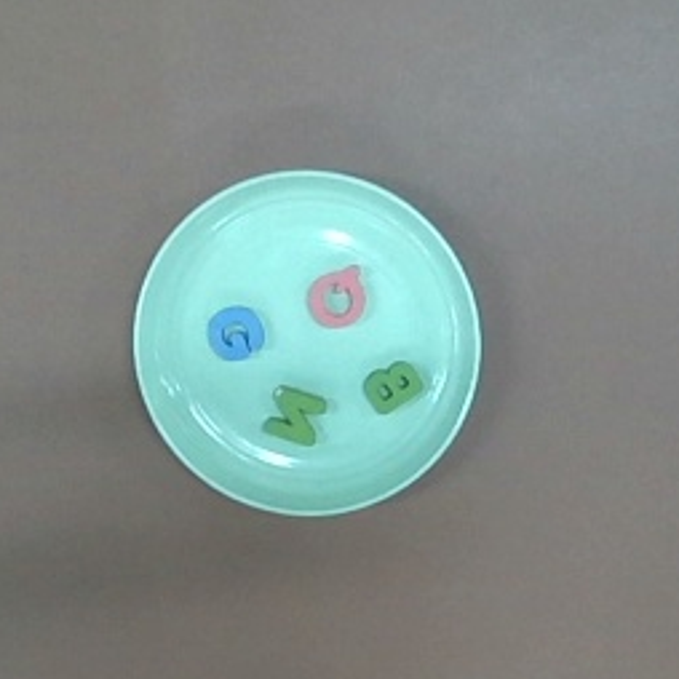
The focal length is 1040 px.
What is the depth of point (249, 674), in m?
0.65
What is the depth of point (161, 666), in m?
0.66
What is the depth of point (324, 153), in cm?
59.4
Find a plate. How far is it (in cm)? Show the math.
Location: (308, 343)
Edge pixels: (134, 343), (479, 343)
Span in pixels = 479 - 134 = 345 px
Actual span ~ 19.8 cm
Depth = focal length * actual span / span in pixels = 1040 * 19.8 / 345 = 59.7 cm
